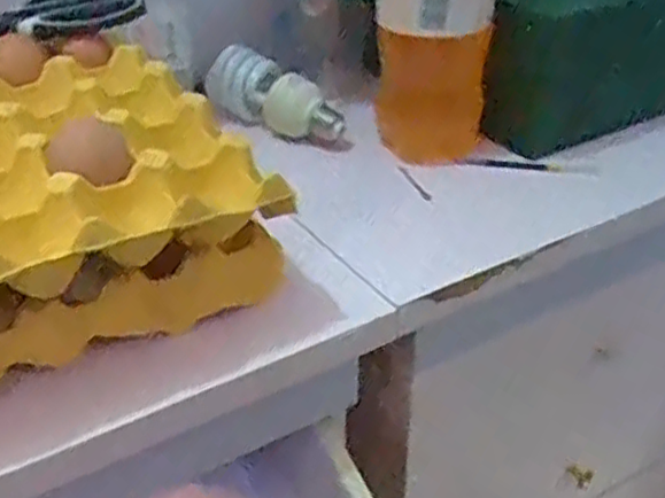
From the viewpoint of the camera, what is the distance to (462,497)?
854 mm

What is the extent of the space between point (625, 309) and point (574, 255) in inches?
3.10

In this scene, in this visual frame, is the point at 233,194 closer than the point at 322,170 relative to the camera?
Yes

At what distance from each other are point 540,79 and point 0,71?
0.560 m

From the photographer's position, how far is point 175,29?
0.644 m

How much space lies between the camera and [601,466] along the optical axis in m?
0.795

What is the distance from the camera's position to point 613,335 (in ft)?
2.154

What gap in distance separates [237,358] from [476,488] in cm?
47.5

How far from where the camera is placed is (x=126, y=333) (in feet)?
1.472

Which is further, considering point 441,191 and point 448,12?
point 441,191

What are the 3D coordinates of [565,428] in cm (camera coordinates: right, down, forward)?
(22.3, 17.3, 77.0)

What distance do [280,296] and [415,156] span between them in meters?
0.308

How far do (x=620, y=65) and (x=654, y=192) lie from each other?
24.8cm

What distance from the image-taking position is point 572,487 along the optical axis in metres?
0.819

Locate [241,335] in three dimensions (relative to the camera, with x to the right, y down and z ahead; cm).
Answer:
(-5.4, 5.2, 47.1)

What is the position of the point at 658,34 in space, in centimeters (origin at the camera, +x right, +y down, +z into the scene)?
(26.7, -17.5, 66.0)

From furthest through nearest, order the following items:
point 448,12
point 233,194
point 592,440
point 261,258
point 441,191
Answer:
point 592,440
point 441,191
point 448,12
point 261,258
point 233,194

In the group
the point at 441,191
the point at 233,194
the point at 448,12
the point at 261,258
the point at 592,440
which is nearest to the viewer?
the point at 233,194

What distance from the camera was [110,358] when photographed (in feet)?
1.473

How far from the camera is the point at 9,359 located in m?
0.427

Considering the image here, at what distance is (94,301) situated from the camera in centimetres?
44.5

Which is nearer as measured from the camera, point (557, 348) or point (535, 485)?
point (557, 348)

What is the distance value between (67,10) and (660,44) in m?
0.484
